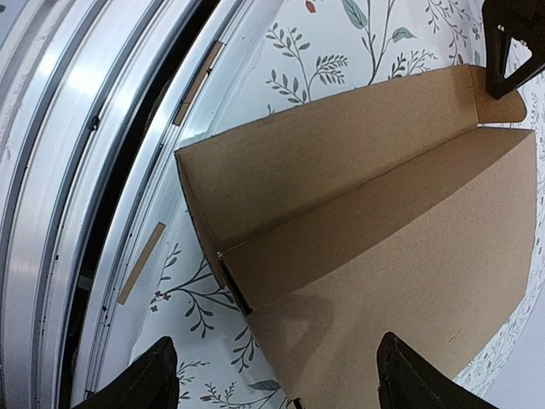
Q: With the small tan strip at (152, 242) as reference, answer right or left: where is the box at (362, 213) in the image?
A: right
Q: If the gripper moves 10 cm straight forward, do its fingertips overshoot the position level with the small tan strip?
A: yes
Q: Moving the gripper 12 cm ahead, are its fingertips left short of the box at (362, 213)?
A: no
